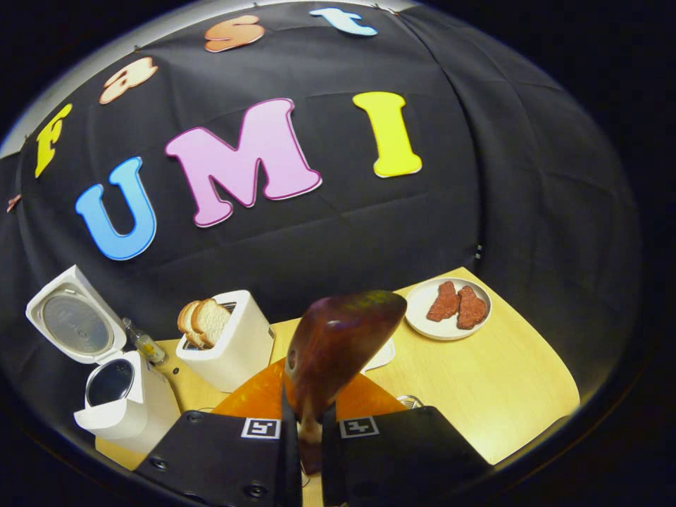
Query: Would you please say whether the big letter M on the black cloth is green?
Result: No, it's pink.
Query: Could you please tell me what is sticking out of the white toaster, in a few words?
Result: Slices of bread
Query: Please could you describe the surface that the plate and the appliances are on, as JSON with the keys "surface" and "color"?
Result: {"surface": "table", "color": "light wood"}
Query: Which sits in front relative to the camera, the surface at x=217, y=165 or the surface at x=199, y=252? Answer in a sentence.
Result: In the comparison between the surface at x=217, y=165 and the surface at x=199, y=252, the closer to the camera is the surface at x=217, y=165.
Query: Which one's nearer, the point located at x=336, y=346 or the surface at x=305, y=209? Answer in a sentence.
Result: Of the point located at x=336, y=346 and the surface at x=305, y=209, the camera is closer to the point located at x=336, y=346.
